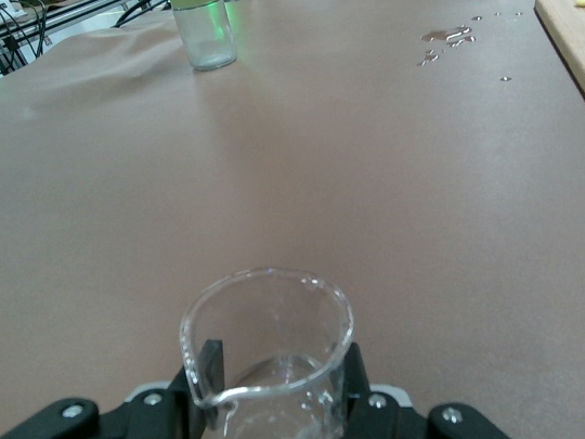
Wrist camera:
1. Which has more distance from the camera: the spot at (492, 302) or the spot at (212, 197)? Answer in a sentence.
The spot at (212, 197) is more distant.
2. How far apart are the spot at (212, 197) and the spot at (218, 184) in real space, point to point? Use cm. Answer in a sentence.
I get 1.8 cm.
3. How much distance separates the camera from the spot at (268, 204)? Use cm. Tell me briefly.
Roughly 31.2 cm from the viewpoint.
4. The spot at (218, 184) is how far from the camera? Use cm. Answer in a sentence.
The spot at (218, 184) sits about 34.6 cm away.
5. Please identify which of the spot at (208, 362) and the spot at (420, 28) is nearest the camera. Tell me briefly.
The spot at (208, 362), it seems.
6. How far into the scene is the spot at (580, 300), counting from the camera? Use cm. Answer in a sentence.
The camera is 19.7 cm from the spot at (580, 300).
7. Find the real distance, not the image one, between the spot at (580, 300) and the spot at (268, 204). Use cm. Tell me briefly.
approx 20.1 cm
